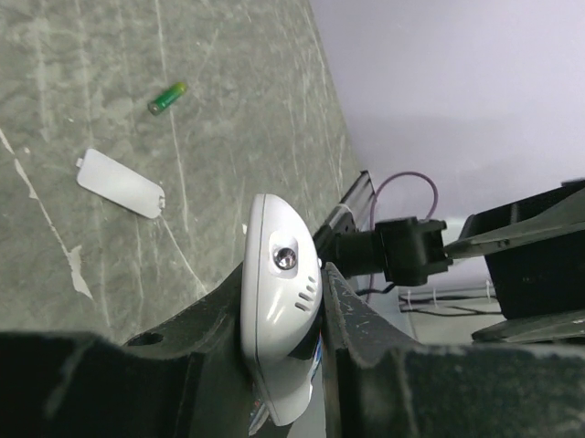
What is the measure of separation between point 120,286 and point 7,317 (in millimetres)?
66

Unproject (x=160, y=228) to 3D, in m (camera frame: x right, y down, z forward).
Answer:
(-0.097, 0.007, 0.296)

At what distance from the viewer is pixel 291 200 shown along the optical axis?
0.491 m

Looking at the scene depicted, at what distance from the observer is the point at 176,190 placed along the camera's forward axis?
319 millimetres

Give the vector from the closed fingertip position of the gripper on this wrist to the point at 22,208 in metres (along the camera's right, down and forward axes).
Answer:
(-0.144, -0.024, 0.065)

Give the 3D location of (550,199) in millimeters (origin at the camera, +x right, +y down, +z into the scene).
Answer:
(126, -10, 186)

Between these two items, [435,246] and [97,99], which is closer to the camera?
[97,99]

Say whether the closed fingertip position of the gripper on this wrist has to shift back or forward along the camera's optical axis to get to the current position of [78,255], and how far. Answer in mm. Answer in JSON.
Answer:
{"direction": "forward", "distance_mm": 88}

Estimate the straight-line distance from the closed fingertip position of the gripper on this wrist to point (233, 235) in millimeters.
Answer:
232

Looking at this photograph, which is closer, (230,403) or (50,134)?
(230,403)

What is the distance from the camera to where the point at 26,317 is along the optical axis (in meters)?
0.207

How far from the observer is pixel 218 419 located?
74mm

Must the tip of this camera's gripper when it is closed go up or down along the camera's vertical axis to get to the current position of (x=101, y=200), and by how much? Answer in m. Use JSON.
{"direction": "up", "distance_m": 0.030}

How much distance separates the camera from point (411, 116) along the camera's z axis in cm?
72.2

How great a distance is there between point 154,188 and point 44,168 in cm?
7.8

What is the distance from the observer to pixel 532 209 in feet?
0.617

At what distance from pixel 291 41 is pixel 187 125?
31.0cm

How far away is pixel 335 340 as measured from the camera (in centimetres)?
7.9

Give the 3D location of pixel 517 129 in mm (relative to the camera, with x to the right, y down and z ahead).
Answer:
(389, -155, 662)

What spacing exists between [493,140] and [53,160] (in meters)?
0.678

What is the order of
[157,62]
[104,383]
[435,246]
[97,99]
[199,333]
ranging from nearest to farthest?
[104,383] < [199,333] < [97,99] < [157,62] < [435,246]

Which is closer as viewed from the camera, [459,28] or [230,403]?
[230,403]

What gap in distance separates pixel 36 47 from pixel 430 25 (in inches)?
24.05

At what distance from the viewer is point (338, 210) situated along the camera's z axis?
62.1 cm

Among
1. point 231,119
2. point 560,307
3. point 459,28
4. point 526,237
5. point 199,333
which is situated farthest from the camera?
point 459,28

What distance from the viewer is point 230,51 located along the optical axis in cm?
42.8

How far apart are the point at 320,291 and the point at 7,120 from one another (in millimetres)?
208
